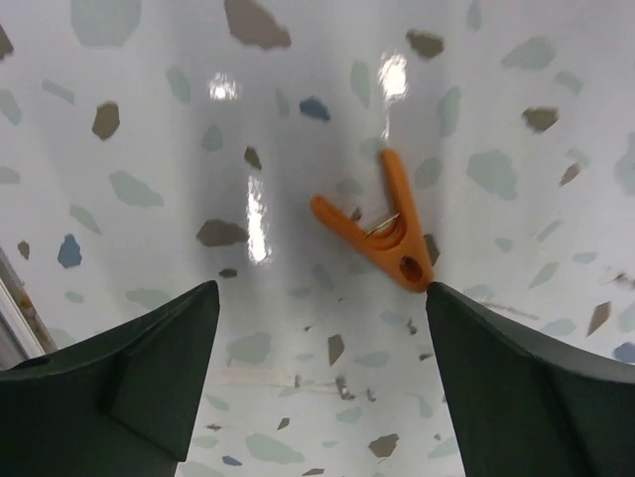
What distance separates the spot at <245, 175> from the camera (mm)? Digits only.
143
Camera distance of the spot at <385, 169> (mm)? Digits only.
142
Of the spot at <338, 113> and the spot at <112, 262>, which one is farther from the camera?
spot at <112, 262>
From where the camera sits, does the spot at <369, 364> lie nearer than the spot at <571, 204>?
No
From the camera, how far is the spot at <592, 258> (mm)? Digits only.
160
